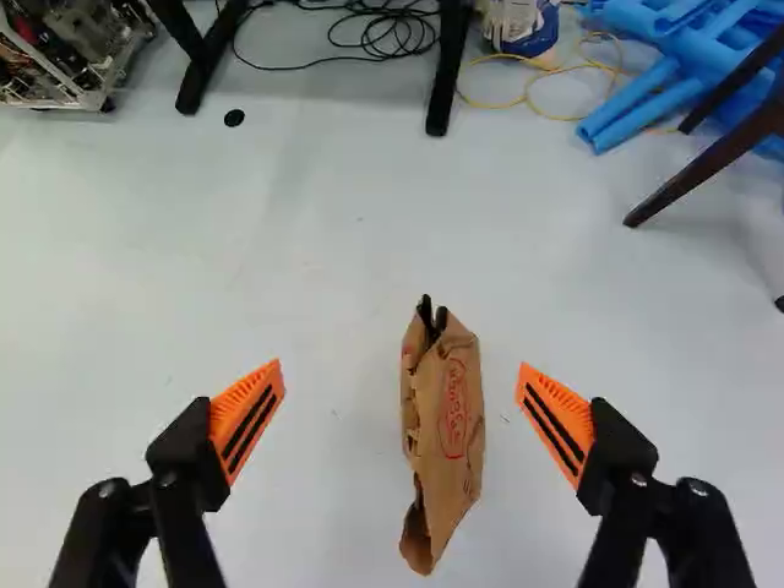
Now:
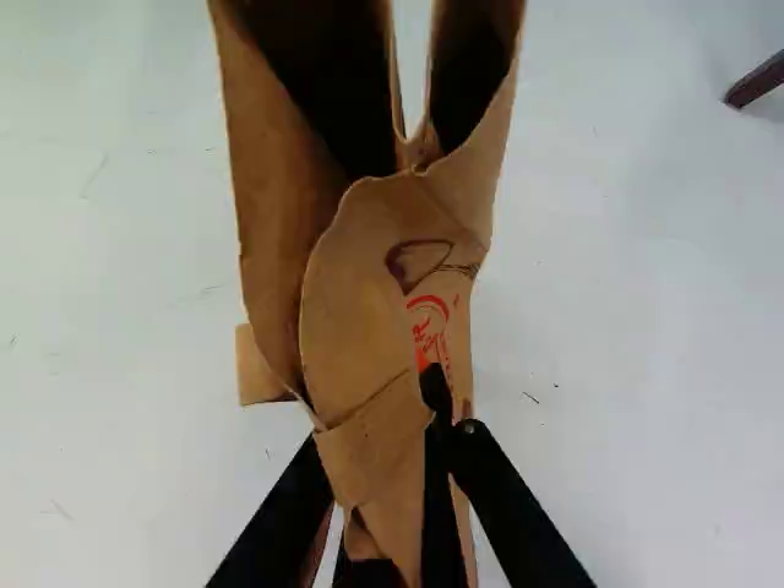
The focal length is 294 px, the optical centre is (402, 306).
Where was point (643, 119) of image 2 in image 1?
[564, 241]
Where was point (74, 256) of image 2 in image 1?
[222, 327]
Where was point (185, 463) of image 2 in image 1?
[281, 459]
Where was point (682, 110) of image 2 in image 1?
[591, 234]
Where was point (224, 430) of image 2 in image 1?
[307, 437]
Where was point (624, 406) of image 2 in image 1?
hidden
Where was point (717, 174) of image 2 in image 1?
[617, 272]
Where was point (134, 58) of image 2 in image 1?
[263, 213]
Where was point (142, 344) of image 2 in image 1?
hidden
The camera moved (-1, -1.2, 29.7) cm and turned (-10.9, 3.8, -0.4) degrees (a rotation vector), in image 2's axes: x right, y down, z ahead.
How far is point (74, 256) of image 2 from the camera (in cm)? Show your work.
Match in image 1: (222, 327)
Lens distortion: too large to triangulate
Estimated depth ~ 46.4 cm
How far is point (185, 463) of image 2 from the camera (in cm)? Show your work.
Match in image 1: (281, 459)
Lens distortion: small
Corrected for the turn = (281, 459) rotated by (10.9, -3.8, 0.4) degrees = (267, 396)
Disparity in x = 267 - 185 = 82 px
Pixels from centre = 267 - 402 = -135 px
Depth = (focal length * move right - pixels from centre * move ahead) / disparity = (294 * (-1) - (-135) * 29.7) / 82 = (-294 - (-4009.5)) / 82 = 3715.5 / 82 = 45.3 cm
